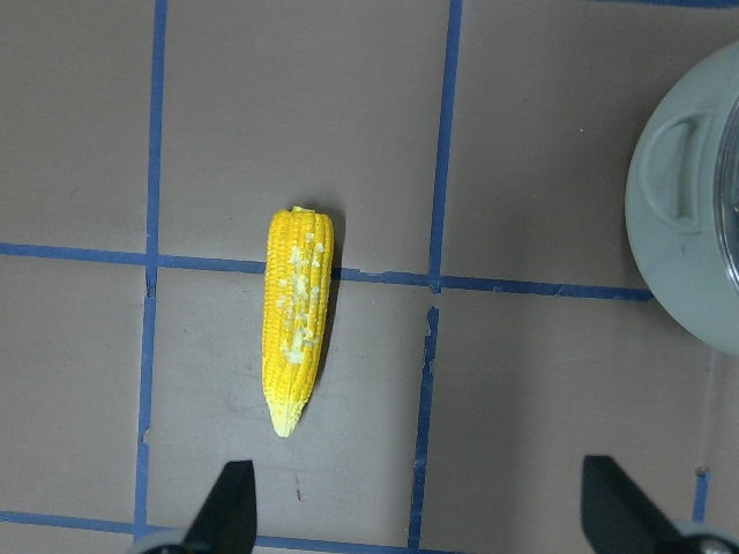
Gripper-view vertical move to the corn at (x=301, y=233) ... Up.
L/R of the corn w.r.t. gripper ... Left.
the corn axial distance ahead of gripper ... 24.7 centimetres.
